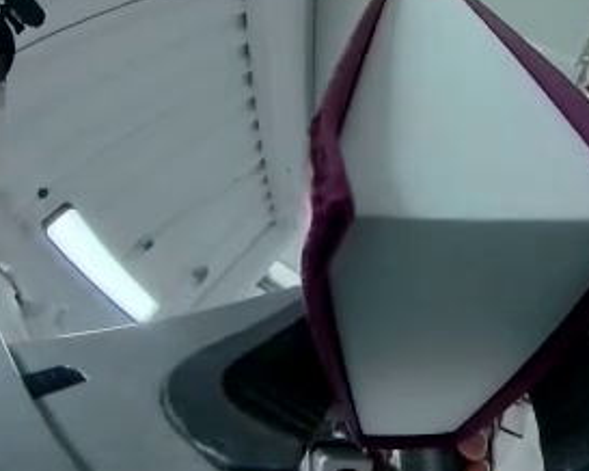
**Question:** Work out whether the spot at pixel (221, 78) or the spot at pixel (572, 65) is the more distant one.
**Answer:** the spot at pixel (221, 78)

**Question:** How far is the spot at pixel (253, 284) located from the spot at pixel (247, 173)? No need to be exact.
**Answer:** 1.1 m

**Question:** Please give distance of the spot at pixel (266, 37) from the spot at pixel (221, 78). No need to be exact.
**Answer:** 0.4 m

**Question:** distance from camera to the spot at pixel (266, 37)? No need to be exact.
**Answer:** 2.1 m

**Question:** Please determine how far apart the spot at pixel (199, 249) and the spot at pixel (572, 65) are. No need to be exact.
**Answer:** 3.1 m

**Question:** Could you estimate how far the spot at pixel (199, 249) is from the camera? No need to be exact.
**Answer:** 3.1 m

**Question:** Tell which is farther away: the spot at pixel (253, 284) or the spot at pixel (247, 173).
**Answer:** the spot at pixel (253, 284)

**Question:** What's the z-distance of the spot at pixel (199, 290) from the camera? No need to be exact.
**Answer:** 3.3 m

